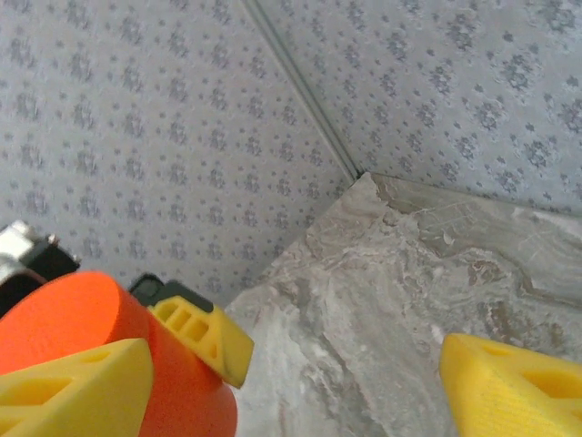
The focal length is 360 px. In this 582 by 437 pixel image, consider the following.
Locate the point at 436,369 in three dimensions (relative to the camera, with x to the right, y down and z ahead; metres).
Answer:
(0.191, 0.198, 0.466)

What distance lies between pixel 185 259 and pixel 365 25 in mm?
603

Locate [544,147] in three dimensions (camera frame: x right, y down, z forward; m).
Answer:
(0.348, -0.098, 0.485)

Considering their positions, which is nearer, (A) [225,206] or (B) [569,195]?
(B) [569,195]

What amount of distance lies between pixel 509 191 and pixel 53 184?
825 mm

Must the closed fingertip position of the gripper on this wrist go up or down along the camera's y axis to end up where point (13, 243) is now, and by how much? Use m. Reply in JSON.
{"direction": "up", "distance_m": 0.023}

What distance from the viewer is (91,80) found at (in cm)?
65.9

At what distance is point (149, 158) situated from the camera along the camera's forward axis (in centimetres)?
73.8

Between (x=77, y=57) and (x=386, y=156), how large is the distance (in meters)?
0.65

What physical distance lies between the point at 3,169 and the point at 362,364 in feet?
2.30

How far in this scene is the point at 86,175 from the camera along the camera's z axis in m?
0.69

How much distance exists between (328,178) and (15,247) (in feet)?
2.69

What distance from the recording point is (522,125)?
1.597 feet

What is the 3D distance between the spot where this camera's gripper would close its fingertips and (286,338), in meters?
0.59

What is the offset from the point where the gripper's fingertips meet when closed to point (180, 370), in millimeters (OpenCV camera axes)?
(-41, 19, 33)

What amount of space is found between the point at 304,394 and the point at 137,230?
0.48 meters

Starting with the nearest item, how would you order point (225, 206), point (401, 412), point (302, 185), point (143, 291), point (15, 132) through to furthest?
1. point (143, 291)
2. point (401, 412)
3. point (15, 132)
4. point (225, 206)
5. point (302, 185)

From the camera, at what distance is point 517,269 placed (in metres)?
0.50

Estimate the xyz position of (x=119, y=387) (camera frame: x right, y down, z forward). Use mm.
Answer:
(-38, 38, 78)

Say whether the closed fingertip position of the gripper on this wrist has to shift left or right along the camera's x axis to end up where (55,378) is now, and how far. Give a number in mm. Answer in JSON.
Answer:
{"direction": "left", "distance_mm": 49}

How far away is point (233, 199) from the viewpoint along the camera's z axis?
844mm

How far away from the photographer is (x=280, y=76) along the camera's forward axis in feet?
2.69

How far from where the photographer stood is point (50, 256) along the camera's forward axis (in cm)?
17.3

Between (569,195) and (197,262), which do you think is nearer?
(569,195)

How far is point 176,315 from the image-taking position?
7.06 inches

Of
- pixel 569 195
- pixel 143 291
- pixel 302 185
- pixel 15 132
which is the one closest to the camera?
pixel 143 291
